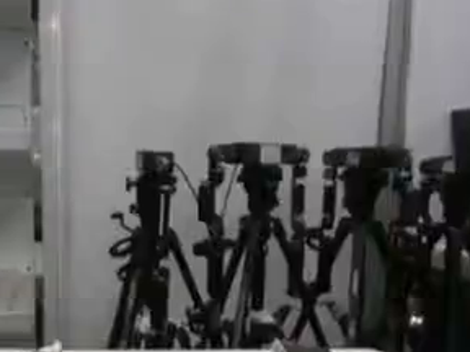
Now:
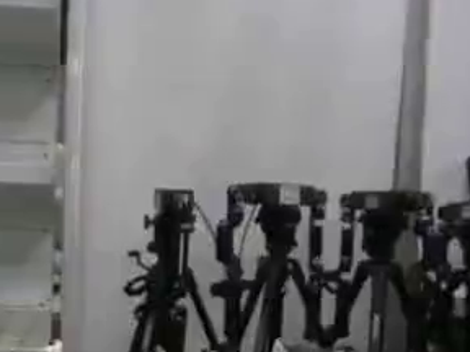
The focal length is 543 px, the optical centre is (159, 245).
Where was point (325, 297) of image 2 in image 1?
[307, 254]
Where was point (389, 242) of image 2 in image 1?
[370, 198]
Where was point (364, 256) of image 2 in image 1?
[346, 213]
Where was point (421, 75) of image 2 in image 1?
[405, 28]
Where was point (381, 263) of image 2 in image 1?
[361, 219]
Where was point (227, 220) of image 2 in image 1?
[209, 181]
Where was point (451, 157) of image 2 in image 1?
[435, 111]
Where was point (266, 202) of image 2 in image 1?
[247, 162]
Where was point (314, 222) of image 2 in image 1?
[296, 180]
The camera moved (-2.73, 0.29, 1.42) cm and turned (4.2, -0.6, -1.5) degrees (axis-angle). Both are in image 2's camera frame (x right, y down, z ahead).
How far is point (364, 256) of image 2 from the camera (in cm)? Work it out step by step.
In image 1: (346, 213)
Lens distortion: small
Without the rotation = (346, 213) rotated by (-4.2, 0.6, 1.5) degrees = (352, 258)
Disparity in x = 352 - 364 = -12 px
Pixels from centre = 352 - 159 = 193 px
Depth = (focal length * move right - pixels from centre * move ahead) / disparity = (543 * (-2.73) - 193 * 1.42) / (-12) = (-1482.39 - 274.06) / (-12) = -1756.45 / (-12) = 146.4 cm
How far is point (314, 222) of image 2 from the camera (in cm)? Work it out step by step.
In image 1: (296, 180)
Lens distortion: small
Without the rotation = (296, 180) rotated by (-4.2, 0.6, 1.5) degrees = (302, 224)
Disparity in x = 302 - 314 = -12 px
Pixels from centre = 302 - 159 = 143 px
Depth = (focal length * move right - pixels from centre * move ahead) / disparity = (543 * (-2.73) - 143 * 1.42) / (-12) = (-1482.39 - 203.06) / (-12) = -1685.45 / (-12) = 140.5 cm
